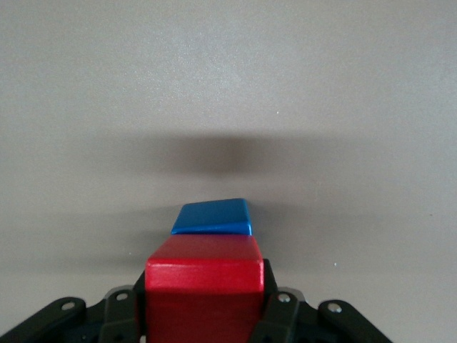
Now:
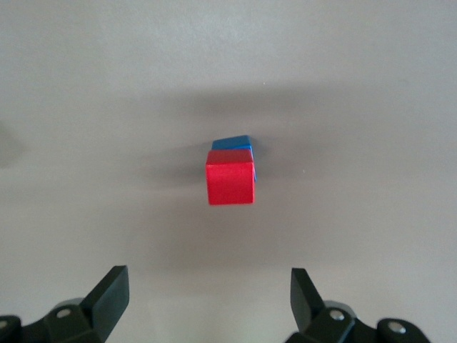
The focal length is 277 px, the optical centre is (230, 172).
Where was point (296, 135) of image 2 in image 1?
[327, 203]
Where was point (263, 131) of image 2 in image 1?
[272, 194]
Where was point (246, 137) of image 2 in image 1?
[242, 204]
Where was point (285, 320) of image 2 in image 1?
out of view
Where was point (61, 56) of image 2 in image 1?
out of view
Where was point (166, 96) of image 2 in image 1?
[107, 125]
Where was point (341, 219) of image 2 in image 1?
out of view
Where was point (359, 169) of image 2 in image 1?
[427, 265]
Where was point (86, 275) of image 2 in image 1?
out of view
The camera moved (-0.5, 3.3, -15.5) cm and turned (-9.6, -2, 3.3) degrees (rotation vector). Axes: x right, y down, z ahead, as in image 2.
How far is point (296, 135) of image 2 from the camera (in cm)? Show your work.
Same point in image 1: (327, 203)
Lens distortion: small
With the camera's turn undone = (327, 203) rotated by (9.6, 2, -3.3) degrees = (338, 151)
Shift in x = 338 - 296 = 42 px
Pixels from centre = 338 - 230 = 108 px
Depth = (focal length × move right - pixels from centre × move ahead) / shift = (277 × (-0.5) - 108 × (-15.5)) / 42 = (-138.5 - (-1674)) / 42 = 1535.5 / 42 = 36.6 cm
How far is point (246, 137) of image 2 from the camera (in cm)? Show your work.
Same point in image 1: (242, 204)
Lens distortion: small
With the camera's turn undone = (242, 204) rotated by (9.6, 2, -3.3) degrees = (252, 156)
Shift in y = 156 - 137 = 19 px
Pixels from centre = 156 - 172 = -16 px
Depth = (focal length × move down - pixels from centre × move ahead) / shift = (277 × 3.3 - (-16) × (-15.5)) / 19 = (914.1 - 248) / 19 = 666.1 / 19 = 35.1 cm
